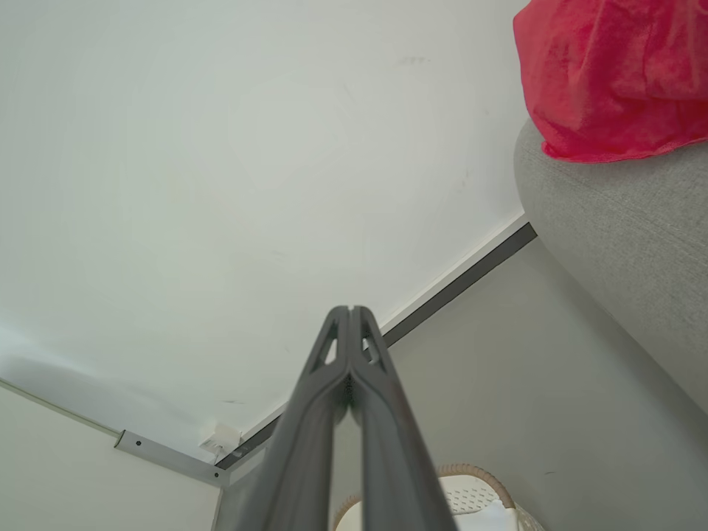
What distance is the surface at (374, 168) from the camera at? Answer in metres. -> About 0.672 m.
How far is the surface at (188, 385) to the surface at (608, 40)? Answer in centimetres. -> 104.4 cm
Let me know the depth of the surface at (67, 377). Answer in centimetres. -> It's roughly 91.5 cm from the lens.
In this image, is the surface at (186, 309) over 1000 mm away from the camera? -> No.
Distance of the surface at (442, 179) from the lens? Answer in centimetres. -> Close to 68.8 cm.
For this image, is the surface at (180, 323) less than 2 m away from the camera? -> Yes.
